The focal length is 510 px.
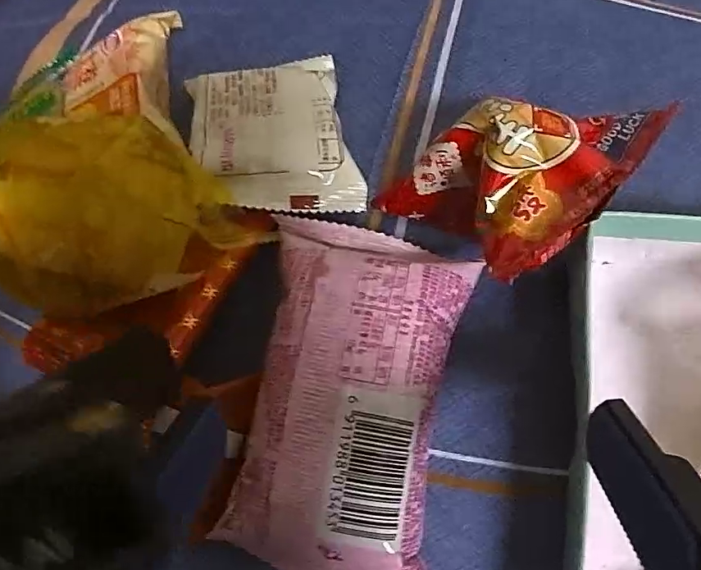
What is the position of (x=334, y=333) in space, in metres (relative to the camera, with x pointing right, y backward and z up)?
(-0.004, -0.126, -0.012)

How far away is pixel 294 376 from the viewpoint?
125 millimetres

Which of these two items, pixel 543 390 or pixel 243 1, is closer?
pixel 543 390

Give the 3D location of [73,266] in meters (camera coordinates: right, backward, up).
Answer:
(-0.071, -0.115, 0.004)

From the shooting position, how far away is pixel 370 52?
20.0cm

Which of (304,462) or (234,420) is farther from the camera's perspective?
(234,420)

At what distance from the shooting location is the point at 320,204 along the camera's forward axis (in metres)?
0.161

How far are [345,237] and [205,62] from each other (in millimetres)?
129

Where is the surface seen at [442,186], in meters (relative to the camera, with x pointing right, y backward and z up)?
(0.028, -0.152, 0.030)

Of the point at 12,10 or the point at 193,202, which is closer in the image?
the point at 193,202

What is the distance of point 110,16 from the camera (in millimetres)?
241

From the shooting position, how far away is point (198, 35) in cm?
21.9

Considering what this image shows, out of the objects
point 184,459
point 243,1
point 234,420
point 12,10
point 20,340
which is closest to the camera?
point 184,459

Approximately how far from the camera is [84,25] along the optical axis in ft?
0.798

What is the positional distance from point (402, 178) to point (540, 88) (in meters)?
0.077

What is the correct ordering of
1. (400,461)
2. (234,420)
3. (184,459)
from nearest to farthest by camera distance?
1. (184,459)
2. (400,461)
3. (234,420)

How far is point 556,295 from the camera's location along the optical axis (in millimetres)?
154

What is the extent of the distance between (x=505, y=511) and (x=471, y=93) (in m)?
0.153

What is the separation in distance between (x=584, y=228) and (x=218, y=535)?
0.134 m

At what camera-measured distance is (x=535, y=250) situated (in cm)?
11.7

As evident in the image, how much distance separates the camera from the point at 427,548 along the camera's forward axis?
133 millimetres

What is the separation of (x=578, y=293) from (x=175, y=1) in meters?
0.250
